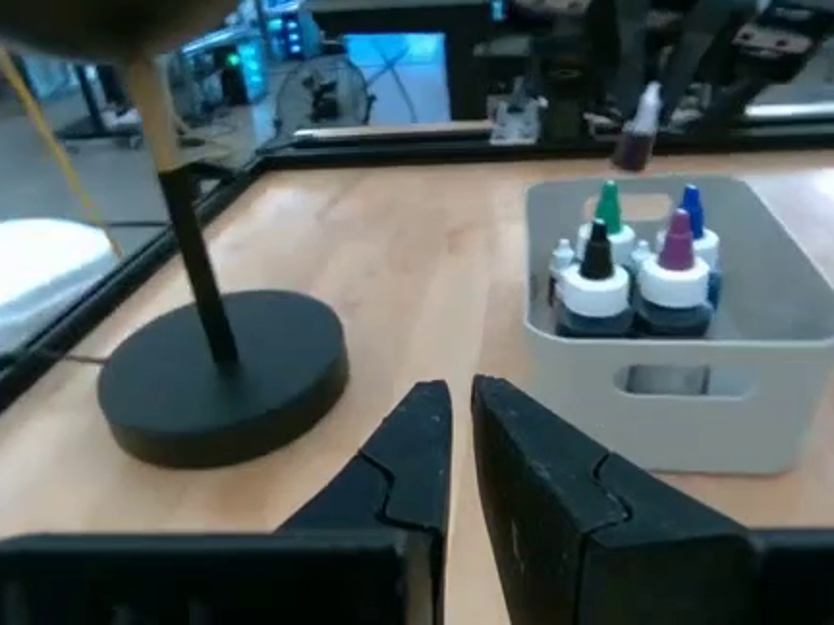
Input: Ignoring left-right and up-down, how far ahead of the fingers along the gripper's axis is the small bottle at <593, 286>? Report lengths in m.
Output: 0.158 meters
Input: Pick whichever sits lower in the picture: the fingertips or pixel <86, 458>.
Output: pixel <86, 458>
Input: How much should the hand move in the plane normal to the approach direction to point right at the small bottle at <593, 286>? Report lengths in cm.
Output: 7.5 centimeters to the right and 3.8 centimeters down
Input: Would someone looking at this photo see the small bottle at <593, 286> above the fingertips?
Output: yes
